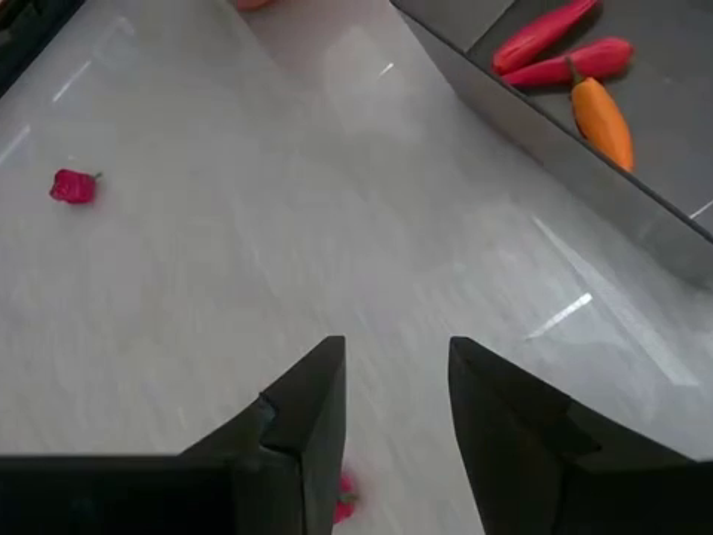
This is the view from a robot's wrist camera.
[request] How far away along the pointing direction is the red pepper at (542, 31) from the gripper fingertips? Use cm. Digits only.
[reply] 16.2
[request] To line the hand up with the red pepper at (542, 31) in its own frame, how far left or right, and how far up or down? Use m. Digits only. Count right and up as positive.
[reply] +0.080, +0.082
